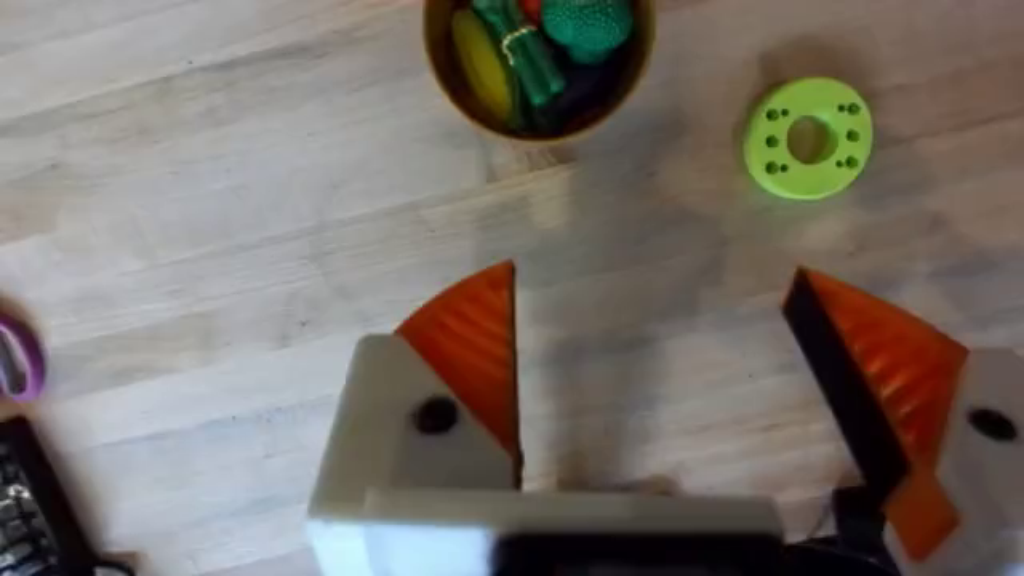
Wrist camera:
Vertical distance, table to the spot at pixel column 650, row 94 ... 0.00 m
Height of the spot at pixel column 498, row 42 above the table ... 0.07 m
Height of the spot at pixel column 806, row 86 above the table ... 0.02 m
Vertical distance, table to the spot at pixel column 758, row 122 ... 0.02 m
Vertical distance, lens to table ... 0.48 m
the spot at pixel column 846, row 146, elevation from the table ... 0.02 m
